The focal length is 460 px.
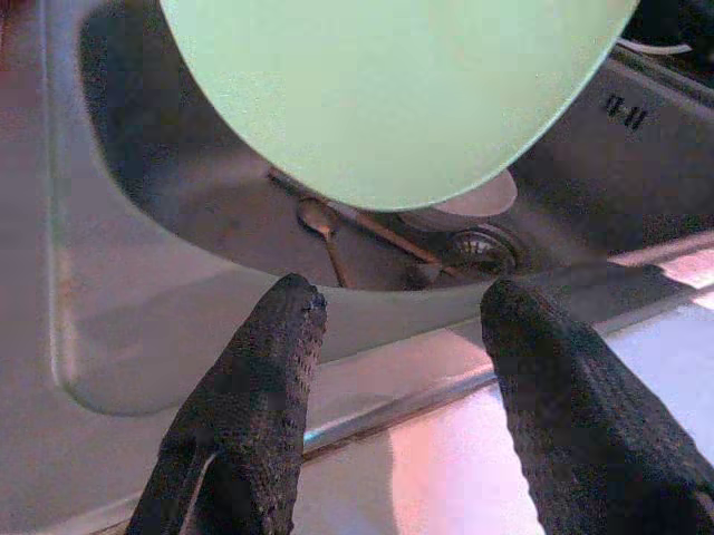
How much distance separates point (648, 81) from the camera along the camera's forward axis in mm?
436

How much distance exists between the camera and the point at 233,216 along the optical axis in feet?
1.398

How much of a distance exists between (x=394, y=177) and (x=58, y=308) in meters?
0.126

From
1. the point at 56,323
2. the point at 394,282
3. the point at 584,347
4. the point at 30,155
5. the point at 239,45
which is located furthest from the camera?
the point at 394,282

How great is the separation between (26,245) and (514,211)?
50.6cm

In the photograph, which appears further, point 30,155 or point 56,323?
point 30,155

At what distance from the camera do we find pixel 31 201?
0.148 metres

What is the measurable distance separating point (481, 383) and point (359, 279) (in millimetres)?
291

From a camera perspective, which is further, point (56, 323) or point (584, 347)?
point (56, 323)

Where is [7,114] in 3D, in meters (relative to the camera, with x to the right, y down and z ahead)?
(-0.143, -0.065, 0.181)

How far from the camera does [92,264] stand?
0.136m

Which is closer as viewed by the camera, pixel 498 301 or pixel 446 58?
pixel 498 301

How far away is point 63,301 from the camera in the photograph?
4.88 inches

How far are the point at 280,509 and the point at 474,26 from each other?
17.7cm

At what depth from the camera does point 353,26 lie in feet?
0.644

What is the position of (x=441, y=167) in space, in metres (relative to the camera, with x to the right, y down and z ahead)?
(0.032, -0.042, 0.181)

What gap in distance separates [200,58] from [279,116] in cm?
4.9

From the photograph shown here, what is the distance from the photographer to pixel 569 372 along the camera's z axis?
69mm

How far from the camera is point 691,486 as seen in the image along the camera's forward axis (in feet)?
0.174

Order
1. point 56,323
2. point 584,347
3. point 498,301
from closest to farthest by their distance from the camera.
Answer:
point 584,347, point 498,301, point 56,323

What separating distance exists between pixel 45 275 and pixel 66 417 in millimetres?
47

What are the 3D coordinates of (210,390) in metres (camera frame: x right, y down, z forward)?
(-0.022, 0.018, 0.067)

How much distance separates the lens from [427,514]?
11.3 centimetres
